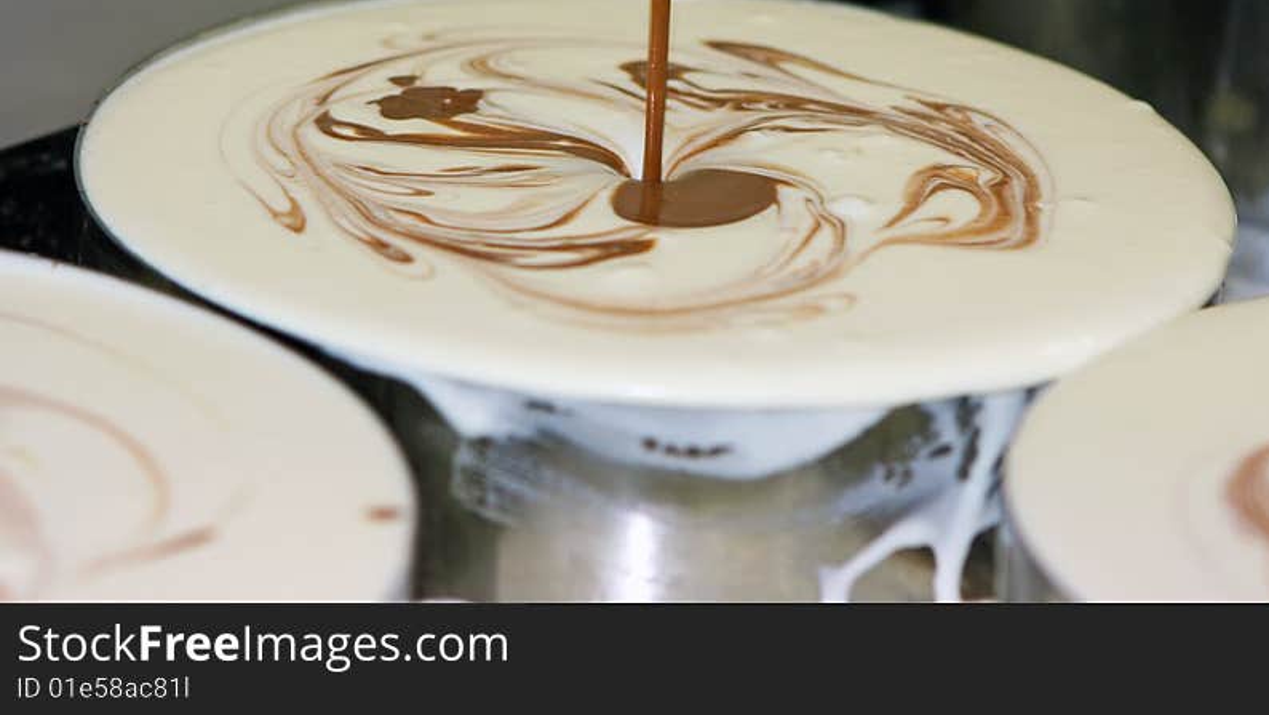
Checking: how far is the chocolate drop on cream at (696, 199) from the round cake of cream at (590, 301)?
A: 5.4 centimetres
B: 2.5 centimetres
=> A
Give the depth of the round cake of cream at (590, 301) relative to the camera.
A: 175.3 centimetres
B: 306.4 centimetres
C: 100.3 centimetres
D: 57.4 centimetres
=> D
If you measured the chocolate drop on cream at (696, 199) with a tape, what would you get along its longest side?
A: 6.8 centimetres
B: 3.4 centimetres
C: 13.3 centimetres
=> B
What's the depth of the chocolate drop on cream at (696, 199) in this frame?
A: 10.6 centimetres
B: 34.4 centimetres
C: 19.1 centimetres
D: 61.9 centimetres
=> D
